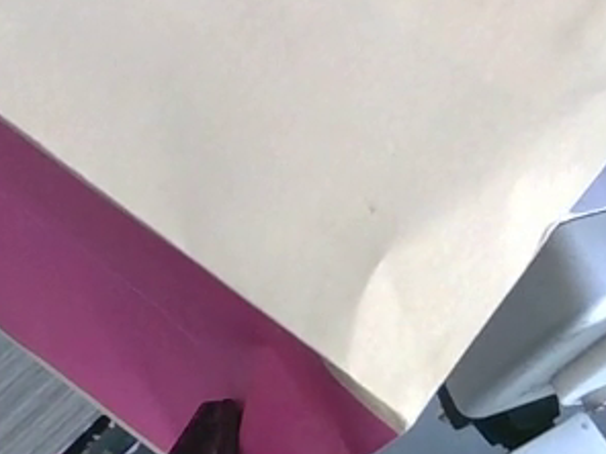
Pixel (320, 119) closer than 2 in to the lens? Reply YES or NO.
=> NO
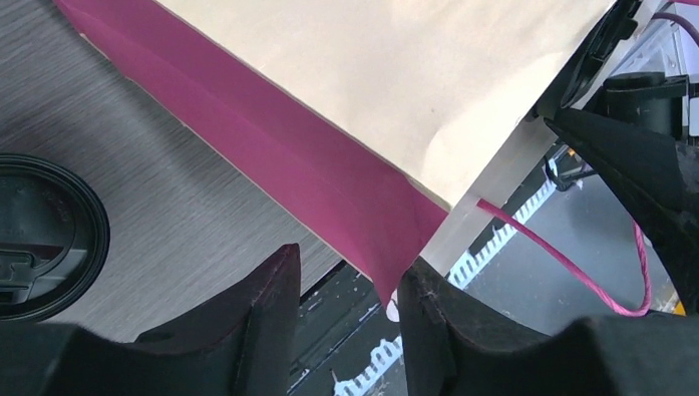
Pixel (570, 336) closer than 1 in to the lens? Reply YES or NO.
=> NO
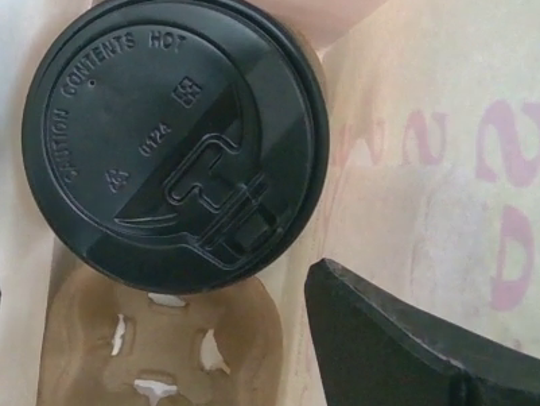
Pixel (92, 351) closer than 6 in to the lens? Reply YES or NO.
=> NO
